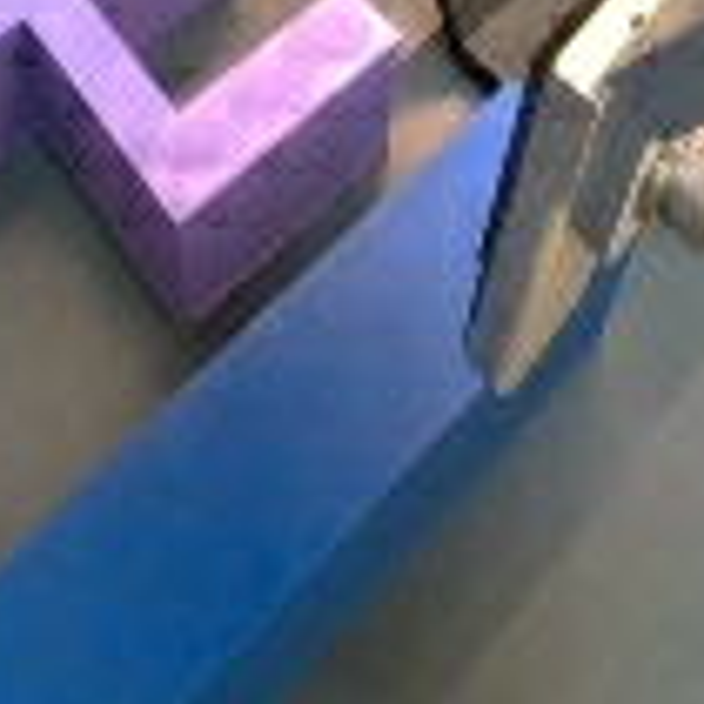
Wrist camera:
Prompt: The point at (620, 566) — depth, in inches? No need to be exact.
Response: approximately 9in

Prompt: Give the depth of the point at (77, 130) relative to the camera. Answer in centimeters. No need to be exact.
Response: approximately 25cm

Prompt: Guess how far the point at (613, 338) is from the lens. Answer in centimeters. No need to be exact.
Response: approximately 26cm

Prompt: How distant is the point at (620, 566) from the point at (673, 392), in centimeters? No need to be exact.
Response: approximately 4cm

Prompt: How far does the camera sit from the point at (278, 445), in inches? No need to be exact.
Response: approximately 8in

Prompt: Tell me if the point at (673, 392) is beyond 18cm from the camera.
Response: yes

